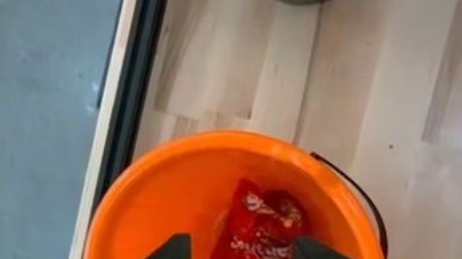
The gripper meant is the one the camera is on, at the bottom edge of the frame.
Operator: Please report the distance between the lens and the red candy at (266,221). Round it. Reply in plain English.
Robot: The distance from the camera to the red candy is 12 inches.
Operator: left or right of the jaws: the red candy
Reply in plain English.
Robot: To bring the tool in line with the red candy, nudge it right.
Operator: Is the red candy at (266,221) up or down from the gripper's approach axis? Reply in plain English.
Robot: In the gripper's frame, pointing straight at the red candy at (266,221) requires the gripper to move down.
